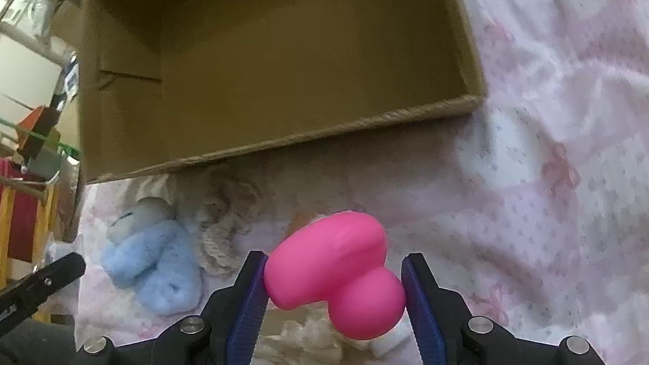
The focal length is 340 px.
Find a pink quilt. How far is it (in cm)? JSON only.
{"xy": [607, 201], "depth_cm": 14.3}
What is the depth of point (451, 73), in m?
0.21
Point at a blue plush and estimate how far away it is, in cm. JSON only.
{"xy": [156, 260], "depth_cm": 23.0}
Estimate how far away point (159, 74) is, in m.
0.30
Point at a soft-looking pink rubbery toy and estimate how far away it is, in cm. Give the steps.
Location: (333, 260)
Endpoints: (273, 301), (384, 266)
Size in the image = √((384 − 273)² + (301 − 266)²) = 116 px
Real size ≈ 3.7 cm
Distance = focal length × real size ÷ size in the image = 340 × 3.7 ÷ 116 = 10.8 cm
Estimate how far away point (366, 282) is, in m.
0.10
